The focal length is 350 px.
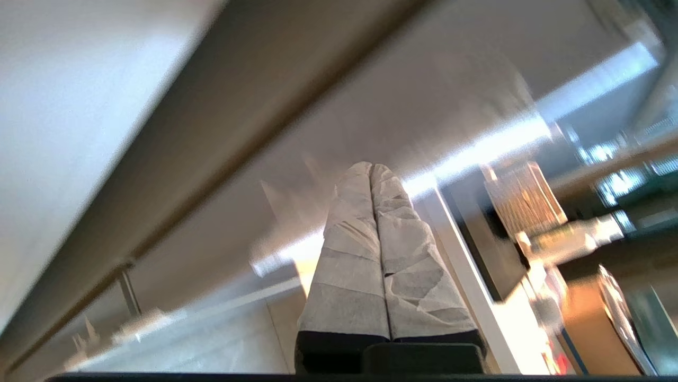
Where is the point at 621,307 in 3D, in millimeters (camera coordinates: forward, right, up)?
(912, 761, -302)

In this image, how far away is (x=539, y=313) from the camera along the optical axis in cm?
82.7

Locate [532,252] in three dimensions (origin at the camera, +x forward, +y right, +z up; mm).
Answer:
(952, 540, -159)

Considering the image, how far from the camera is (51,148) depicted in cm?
19.4

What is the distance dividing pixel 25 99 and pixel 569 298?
117.5 cm

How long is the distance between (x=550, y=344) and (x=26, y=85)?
0.99 meters

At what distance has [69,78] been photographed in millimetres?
158

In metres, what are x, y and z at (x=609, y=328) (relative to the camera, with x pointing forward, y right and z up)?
(0.898, 0.720, -0.351)

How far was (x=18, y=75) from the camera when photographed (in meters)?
0.15

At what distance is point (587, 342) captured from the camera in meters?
0.90

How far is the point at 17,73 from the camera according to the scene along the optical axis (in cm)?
14.9

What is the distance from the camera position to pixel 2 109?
0.534 feet

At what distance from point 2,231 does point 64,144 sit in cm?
11.8

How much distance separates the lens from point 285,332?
1277 mm

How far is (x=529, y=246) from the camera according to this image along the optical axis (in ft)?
3.18
